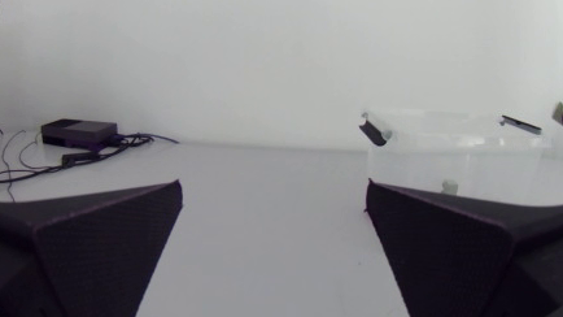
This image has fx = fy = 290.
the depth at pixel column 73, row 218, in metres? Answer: Somewhere near 0.052m.
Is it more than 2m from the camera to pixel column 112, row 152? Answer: Nope
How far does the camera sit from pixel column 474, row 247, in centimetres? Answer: Looks like 5.4cm.
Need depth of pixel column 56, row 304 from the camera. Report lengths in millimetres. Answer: 43mm.
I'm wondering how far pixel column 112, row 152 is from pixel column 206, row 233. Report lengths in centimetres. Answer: It comes to 43.3cm.
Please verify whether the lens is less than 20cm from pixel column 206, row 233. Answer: Nope
